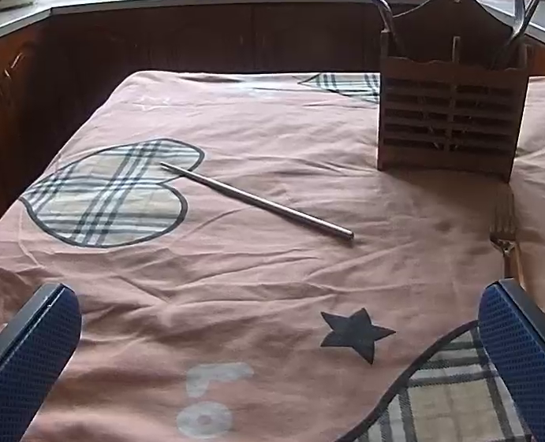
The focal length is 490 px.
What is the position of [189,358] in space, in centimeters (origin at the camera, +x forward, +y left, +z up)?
(27.7, 4.8, -8.2)

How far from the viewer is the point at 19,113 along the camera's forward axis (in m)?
1.324

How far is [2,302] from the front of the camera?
1.011 ft

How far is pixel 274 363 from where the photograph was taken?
27.4 cm

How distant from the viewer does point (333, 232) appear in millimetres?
387

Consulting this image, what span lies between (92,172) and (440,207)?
0.338 m

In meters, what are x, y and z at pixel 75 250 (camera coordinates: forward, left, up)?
(0.359, 0.153, -0.026)

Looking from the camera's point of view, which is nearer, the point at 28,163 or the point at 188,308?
the point at 188,308

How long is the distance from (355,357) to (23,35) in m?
1.443

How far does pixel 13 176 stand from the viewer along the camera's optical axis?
1.333 m

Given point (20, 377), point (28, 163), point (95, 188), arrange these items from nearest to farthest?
point (20, 377) → point (95, 188) → point (28, 163)

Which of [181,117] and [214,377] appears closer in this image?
[214,377]

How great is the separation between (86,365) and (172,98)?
474mm

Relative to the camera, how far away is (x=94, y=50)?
4.919 feet

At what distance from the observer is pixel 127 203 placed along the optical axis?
41.7 centimetres

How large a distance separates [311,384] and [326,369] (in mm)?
14

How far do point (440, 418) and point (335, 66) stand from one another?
1.391 metres

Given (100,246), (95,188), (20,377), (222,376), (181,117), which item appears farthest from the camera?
(181,117)

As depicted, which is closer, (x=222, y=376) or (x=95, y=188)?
(x=222, y=376)

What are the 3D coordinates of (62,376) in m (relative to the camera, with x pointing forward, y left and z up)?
(0.259, 0.122, -0.095)

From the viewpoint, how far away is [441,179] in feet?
1.486

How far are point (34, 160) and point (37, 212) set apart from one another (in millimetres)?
1195

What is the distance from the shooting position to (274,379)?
26.5 cm
